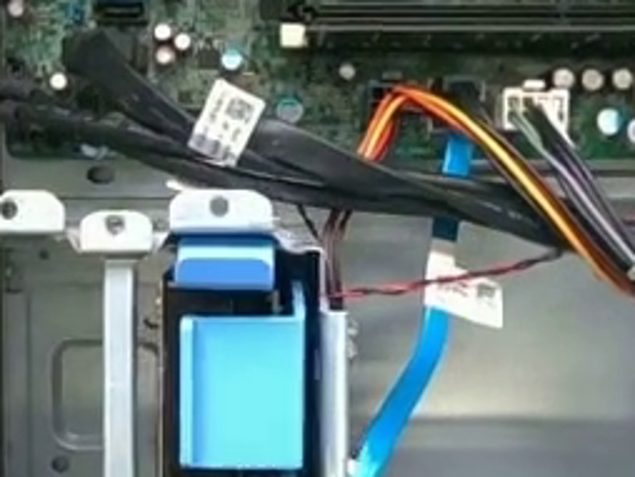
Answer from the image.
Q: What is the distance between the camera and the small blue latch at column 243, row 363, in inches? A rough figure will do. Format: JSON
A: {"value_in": 7}
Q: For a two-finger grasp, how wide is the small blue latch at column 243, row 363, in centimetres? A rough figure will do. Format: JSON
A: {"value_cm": 2}
